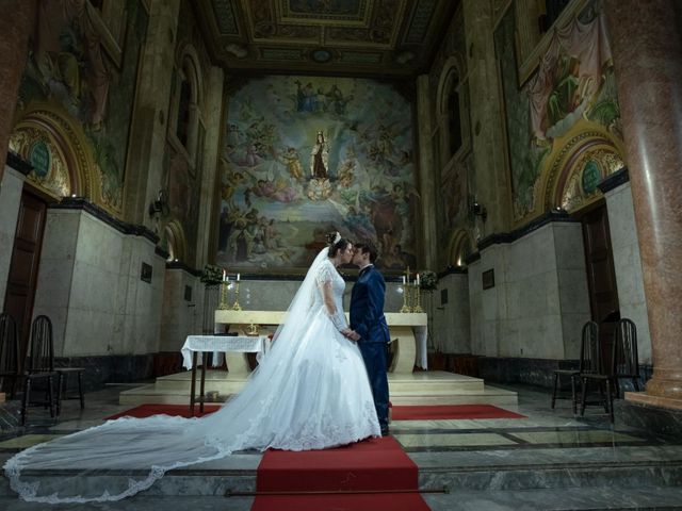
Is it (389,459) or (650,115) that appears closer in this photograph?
(389,459)

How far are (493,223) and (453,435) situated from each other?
24.0ft

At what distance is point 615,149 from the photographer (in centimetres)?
733

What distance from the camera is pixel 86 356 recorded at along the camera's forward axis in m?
8.14

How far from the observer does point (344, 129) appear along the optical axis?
16953 mm

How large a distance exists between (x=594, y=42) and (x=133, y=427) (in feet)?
28.7

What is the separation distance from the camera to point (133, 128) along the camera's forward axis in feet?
34.0

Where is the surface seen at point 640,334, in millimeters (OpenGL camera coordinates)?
(3968, -1050, -5969)

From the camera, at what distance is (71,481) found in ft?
9.76

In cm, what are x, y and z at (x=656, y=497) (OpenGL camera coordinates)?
(210, -161, -300)

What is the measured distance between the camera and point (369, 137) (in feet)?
55.6

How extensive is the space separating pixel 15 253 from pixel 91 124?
285 centimetres

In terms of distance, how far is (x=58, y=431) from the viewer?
14.2ft

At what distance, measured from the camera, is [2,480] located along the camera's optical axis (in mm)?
2992

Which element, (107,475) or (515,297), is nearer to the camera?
(107,475)

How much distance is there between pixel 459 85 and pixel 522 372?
886 cm

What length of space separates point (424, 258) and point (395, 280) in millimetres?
1284

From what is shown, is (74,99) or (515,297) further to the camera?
(515,297)

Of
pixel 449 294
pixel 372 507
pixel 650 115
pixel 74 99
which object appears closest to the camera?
pixel 372 507

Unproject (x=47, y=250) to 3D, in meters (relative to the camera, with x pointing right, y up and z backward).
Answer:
(-5.04, 0.08, -7.75)

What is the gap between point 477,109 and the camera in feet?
38.5

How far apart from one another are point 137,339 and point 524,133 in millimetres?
9741

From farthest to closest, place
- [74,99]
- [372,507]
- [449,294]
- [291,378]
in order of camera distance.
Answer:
[449,294]
[74,99]
[291,378]
[372,507]
